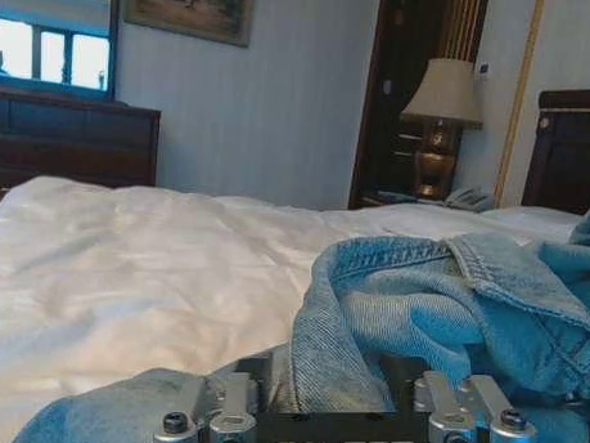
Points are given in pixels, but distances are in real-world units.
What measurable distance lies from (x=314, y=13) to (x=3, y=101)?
6.850ft

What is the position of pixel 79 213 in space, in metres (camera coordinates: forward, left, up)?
(1.044, 0.445, 0.016)

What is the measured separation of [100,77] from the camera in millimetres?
3158

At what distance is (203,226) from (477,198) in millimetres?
1721

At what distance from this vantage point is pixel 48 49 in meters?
3.023

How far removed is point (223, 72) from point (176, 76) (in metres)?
0.312

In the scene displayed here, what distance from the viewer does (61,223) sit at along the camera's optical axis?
929mm

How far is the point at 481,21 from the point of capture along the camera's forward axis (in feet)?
9.133

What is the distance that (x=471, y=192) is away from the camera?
97.01 inches

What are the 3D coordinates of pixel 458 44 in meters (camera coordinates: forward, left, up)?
(2.916, -0.925, 1.000)

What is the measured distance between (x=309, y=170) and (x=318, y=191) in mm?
176

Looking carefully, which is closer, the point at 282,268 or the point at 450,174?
the point at 282,268

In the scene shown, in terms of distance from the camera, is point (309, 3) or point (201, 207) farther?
point (309, 3)

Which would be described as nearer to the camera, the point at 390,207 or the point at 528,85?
the point at 390,207

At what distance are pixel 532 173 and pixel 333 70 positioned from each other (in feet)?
6.167

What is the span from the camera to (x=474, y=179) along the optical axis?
2.723 m

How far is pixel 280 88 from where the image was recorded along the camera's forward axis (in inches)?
143.14

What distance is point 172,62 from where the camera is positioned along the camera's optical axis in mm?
3331

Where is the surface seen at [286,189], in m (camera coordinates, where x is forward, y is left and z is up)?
(3.794, 0.070, 0.230)

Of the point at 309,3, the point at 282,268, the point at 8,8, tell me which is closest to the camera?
the point at 282,268

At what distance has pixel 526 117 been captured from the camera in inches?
96.06

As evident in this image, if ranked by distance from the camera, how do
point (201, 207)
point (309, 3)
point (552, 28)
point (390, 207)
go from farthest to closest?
point (309, 3)
point (552, 28)
point (390, 207)
point (201, 207)

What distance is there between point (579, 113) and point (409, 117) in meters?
0.816
